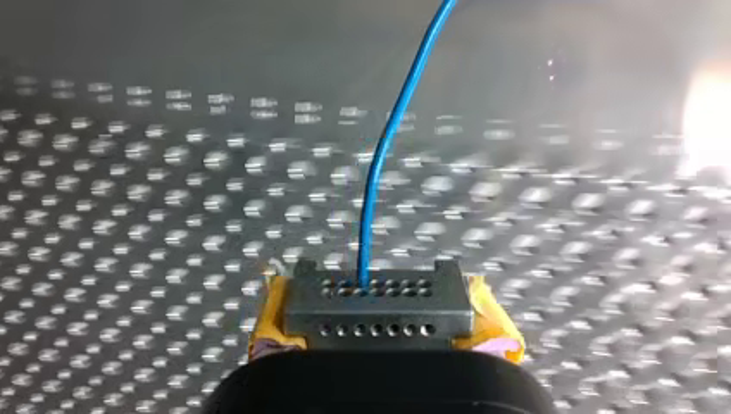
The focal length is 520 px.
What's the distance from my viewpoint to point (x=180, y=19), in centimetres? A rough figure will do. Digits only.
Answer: 22
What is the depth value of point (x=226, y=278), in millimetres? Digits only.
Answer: 251
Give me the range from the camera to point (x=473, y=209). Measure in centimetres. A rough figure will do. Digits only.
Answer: 22
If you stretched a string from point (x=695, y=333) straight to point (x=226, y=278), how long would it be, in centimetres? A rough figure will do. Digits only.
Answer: 21
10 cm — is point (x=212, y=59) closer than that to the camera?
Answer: No
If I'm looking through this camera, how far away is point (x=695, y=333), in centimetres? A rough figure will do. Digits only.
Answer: 21
